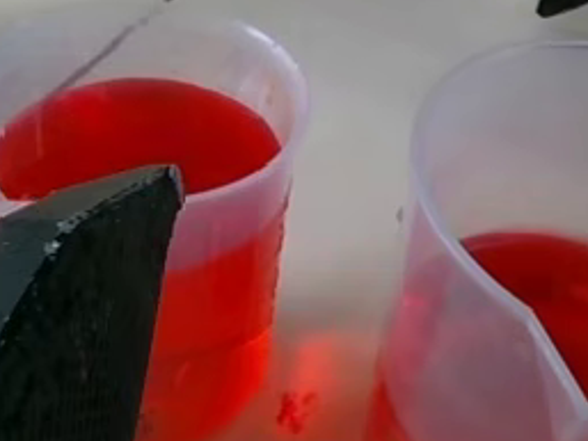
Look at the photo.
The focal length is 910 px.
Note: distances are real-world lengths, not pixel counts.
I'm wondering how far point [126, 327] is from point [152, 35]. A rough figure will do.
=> ~15 cm
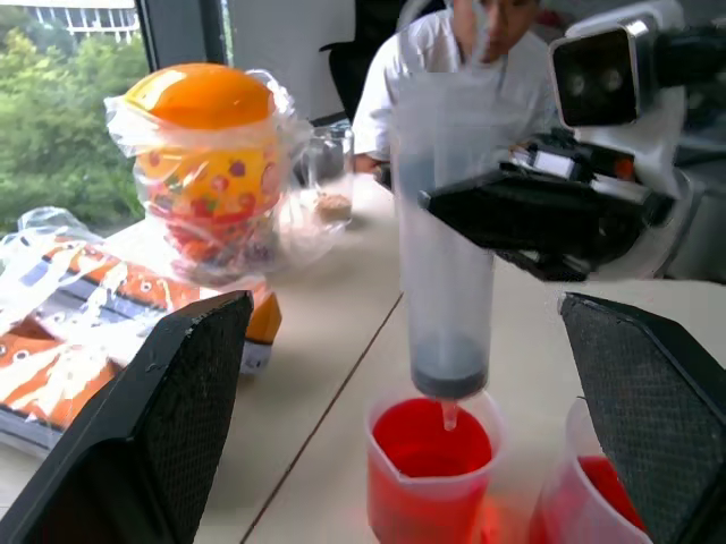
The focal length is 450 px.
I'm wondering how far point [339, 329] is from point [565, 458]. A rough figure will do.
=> ~25 cm
